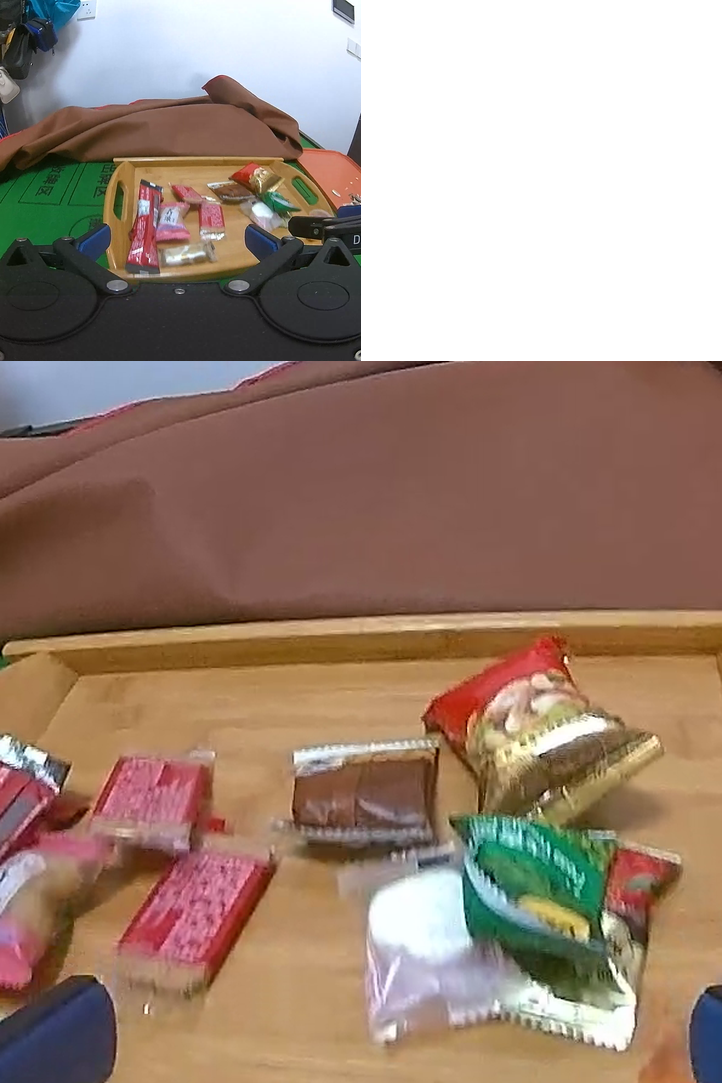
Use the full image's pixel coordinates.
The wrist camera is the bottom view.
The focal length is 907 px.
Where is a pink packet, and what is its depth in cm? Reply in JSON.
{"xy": [7, 912], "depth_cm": 26.6}
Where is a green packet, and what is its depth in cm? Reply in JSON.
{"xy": [535, 894], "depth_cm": 22.6}
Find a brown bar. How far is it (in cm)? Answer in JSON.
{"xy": [365, 797], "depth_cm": 29.8}
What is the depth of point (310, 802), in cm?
30.0
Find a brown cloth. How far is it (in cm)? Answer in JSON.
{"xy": [426, 482], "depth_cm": 43.4}
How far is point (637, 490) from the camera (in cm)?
41.9
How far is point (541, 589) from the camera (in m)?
0.393
